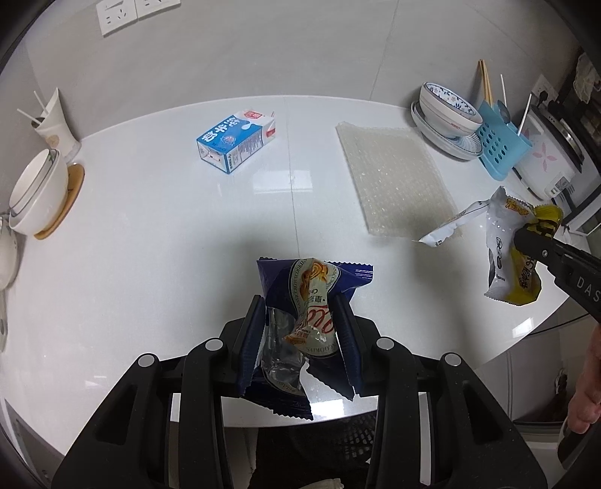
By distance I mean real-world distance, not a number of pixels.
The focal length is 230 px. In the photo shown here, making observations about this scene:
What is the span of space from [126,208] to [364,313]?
358 mm

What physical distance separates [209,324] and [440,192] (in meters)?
0.392

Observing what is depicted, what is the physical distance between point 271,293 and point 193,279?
0.515 feet

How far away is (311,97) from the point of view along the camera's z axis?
1.375ft

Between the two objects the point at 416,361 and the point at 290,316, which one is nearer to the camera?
the point at 416,361

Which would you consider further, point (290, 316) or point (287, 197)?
point (287, 197)

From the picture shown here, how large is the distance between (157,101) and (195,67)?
0.118m

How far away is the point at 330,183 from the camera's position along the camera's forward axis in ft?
1.029

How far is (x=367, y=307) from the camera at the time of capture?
0.799 feet

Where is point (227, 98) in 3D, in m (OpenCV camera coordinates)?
(-0.151, -0.314, 0.399)

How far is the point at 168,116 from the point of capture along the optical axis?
37.2cm

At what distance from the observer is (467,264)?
27.8cm

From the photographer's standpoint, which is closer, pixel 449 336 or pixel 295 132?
pixel 449 336

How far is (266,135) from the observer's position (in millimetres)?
326

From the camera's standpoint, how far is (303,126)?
14.48 inches

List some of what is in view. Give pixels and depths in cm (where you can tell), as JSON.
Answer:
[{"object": "wooden coaster", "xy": [76, 186]}, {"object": "toothpick cup", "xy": [53, 124]}, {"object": "blue milk carton", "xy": [235, 139], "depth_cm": 28.6}, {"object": "crumpled dark blue cookie wrapper", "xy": [312, 286], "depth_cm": 10.6}, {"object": "bubble wrap sheet", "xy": [394, 181], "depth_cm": 32.7}]

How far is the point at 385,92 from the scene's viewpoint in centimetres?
40.9

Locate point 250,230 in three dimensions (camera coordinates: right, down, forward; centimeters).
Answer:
(-5.8, -2.1, 27.3)
